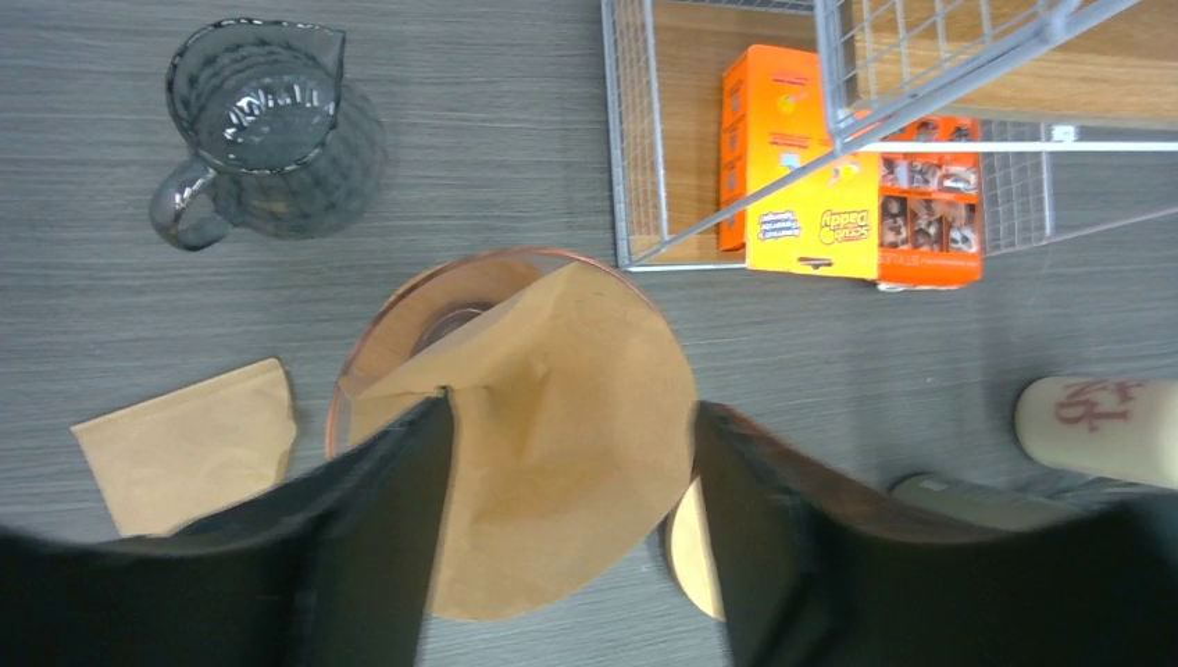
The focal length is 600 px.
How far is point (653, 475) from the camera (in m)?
0.196
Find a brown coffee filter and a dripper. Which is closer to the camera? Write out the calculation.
Brown coffee filter: at (556, 361), depth ≈ 18.6 cm
Dripper: at (389, 327), depth ≈ 25.1 cm
Compare the depths: 18.6 < 25.1
Closer: brown coffee filter
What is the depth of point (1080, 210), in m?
0.536
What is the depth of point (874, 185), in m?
0.417
